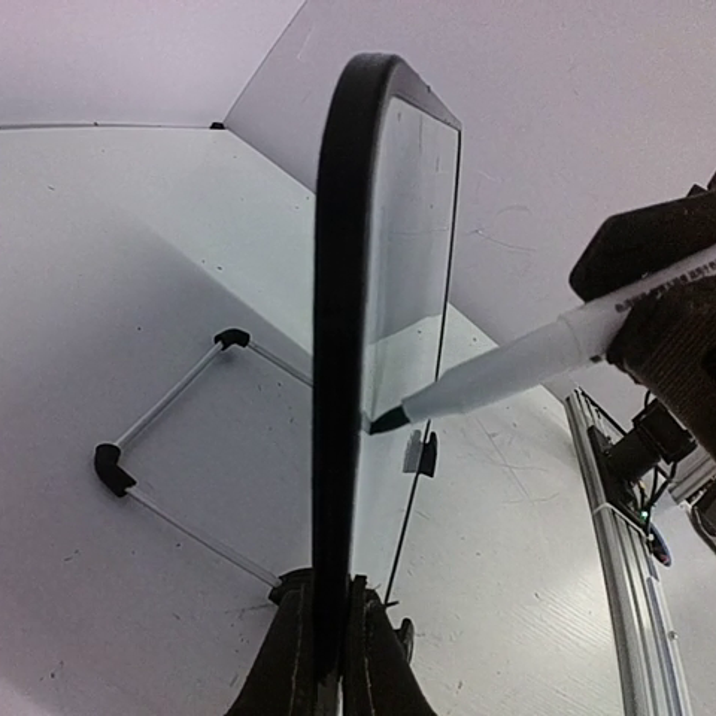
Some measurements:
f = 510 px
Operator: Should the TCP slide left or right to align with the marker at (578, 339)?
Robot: right
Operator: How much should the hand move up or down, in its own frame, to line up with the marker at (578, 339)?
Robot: up 5.6 cm
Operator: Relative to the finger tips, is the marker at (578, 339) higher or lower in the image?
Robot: higher
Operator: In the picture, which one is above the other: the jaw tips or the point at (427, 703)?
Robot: the jaw tips
